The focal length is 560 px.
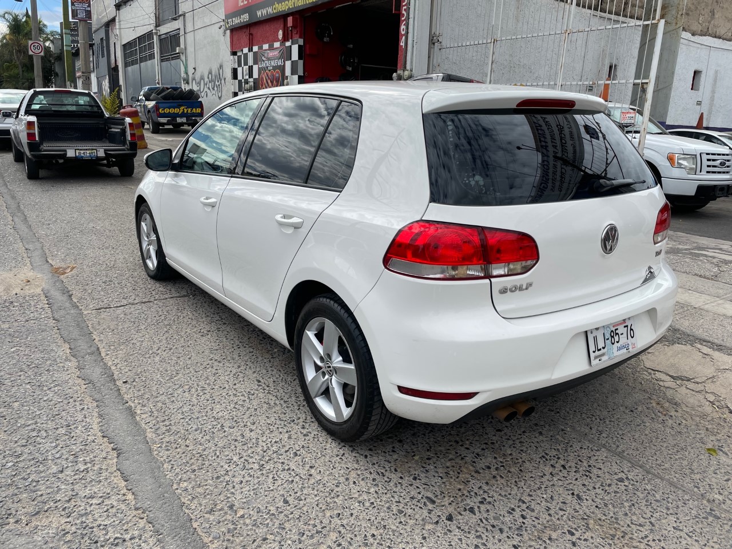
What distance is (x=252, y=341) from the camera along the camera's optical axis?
3.80m

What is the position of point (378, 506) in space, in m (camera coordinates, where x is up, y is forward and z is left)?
(-0.94, 2.29, -0.05)

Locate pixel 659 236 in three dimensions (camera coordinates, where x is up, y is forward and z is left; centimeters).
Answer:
(19, 277, -144)

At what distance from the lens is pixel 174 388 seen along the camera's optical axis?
3143 mm

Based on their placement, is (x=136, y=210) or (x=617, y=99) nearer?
(x=136, y=210)

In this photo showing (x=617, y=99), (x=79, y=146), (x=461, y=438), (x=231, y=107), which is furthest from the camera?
(x=617, y=99)

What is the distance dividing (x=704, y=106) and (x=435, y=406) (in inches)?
734

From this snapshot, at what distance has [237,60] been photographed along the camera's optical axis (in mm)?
21031

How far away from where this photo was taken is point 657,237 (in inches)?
108

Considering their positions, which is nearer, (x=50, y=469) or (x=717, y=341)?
(x=50, y=469)

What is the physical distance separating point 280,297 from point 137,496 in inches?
43.4

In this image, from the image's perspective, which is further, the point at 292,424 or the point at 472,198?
the point at 292,424

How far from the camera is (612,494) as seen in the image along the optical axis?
2395 millimetres

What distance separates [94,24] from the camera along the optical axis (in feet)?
139

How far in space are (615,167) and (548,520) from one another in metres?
1.59

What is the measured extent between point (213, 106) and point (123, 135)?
13.2 metres

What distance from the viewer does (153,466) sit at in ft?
8.13

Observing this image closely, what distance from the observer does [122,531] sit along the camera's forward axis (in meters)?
2.11

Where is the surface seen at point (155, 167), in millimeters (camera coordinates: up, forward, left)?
(796, 4211, 1572)

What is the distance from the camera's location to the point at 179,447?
8.57ft

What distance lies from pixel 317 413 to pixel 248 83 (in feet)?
64.1

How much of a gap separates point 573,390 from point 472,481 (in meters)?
1.10

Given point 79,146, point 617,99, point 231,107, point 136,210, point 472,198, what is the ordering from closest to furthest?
1. point 472,198
2. point 231,107
3. point 136,210
4. point 79,146
5. point 617,99
